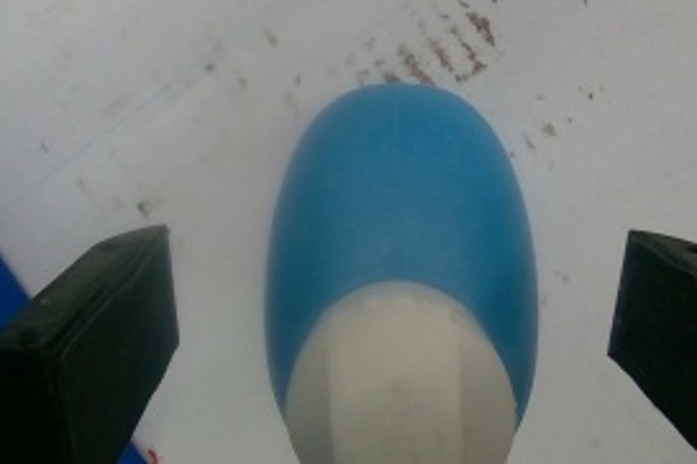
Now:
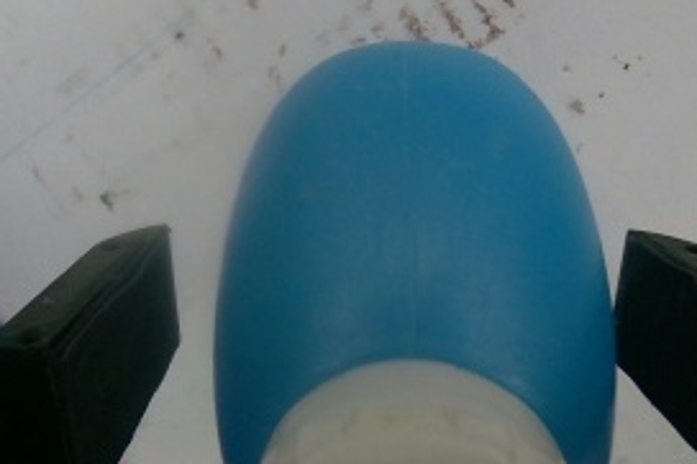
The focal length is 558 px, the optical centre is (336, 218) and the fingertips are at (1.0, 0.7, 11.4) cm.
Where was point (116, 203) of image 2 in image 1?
[151, 212]
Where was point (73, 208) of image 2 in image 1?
[112, 216]
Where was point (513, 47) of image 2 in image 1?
[494, 79]
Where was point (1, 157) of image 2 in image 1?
[51, 170]
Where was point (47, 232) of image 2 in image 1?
[89, 236]
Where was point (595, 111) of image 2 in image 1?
[565, 134]
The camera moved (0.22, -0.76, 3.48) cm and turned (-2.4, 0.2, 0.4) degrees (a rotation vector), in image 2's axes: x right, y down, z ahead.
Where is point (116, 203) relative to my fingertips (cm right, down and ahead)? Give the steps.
In image 1: (151, 212)
Lens distortion: small
Without the rotation = (151, 212) rotated by (2.4, -0.2, -0.4) degrees = (148, 190)
Parallax in x = 148 - 116 = 32 px
Pixels from centre = 148 - 336 = -188 px
Depth = (focal length × move right - pixels from centre × move ahead) / parallax = (558 × 0.22 - (-188) × 3.48) / 32 = (122.76 - (-654.24)) / 32 = 777 / 32 = 24.3 cm
Right of the camera = (x - centre x) × depth / focal length = (116 - 336) × 24.3 / 558 = -9.6 cm
Down from the camera = (y - centre y) × depth / focal length = (203 - 218) × 24.3 / 558 = -0.7 cm
From the fingertips = (right, down, depth) - fingertips = (-9.6, -0.7, 24.3) - (1.0, 0.7, 11.4) = (-10.6, -1.4, 12.9) cm
Between the fingers? no
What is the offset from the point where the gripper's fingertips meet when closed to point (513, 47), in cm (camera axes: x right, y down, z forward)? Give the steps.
In image 1: (494, 79)
Lens distortion: small
Without the rotation = (494, 79) rotated by (2.4, -0.2, -0.4) degrees = (493, 53)
Parallax in x = 493 - 513 = -20 px
Pixels from centre = 493 - 336 = 157 px
Depth = (focal length × move right - pixels from centre × move ahead) / parallax = (558 × 0.22 - 157 × 3.48) / (-20) = (122.76 - 546.36) / (-20) = -423.6 / (-20) = 21.2 cm
Right of the camera = (x - centre x) × depth / focal length = (513 - 336) × 21.2 / 558 = 6.7 cm
Down from the camera = (y - centre y) × depth / focal length = (47 - 218) × 21.2 / 558 = -6.5 cm
From the fingertips = (right, down, depth) - fingertips = (6.7, -6.5, 21.2) - (1.0, 0.7, 11.4) = (5.7, -7.2, 9.8) cm
Between the fingers? no
